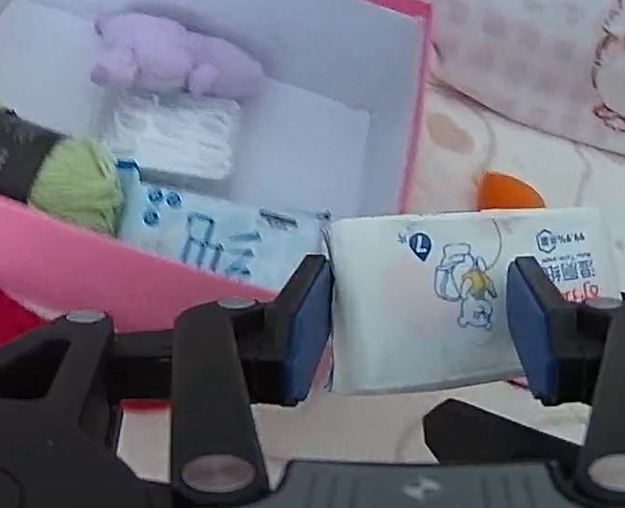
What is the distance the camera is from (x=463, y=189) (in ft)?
1.51

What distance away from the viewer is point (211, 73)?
403mm

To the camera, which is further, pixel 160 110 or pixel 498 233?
pixel 160 110

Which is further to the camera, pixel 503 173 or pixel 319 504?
pixel 503 173

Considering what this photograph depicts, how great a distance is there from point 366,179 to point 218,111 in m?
0.10

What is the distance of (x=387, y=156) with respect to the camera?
384 mm

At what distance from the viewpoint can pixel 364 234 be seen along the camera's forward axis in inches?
6.23

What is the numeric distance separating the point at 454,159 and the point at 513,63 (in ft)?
0.28

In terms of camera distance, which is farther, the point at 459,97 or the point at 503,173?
the point at 459,97

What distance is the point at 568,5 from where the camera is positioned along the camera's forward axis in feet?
1.46

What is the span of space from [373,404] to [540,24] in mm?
286

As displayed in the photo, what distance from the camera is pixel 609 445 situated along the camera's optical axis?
66 millimetres

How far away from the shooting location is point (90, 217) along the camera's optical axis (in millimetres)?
332

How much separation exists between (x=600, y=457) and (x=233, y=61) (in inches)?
15.00

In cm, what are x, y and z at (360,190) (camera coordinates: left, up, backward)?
(-3.0, 4.0, -43.8)

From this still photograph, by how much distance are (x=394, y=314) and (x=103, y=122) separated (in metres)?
0.29

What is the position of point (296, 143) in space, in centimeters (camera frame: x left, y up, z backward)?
(1.1, 7.1, -44.6)

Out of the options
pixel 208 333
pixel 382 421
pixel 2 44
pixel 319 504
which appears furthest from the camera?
pixel 2 44

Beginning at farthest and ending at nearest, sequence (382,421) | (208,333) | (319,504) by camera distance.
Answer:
(382,421), (208,333), (319,504)

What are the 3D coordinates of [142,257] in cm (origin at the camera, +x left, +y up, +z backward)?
(6.9, -0.3, -27.5)

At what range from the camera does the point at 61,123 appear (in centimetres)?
41.1

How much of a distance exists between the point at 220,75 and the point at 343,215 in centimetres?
11.4

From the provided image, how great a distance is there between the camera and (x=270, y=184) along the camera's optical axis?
1.398 feet
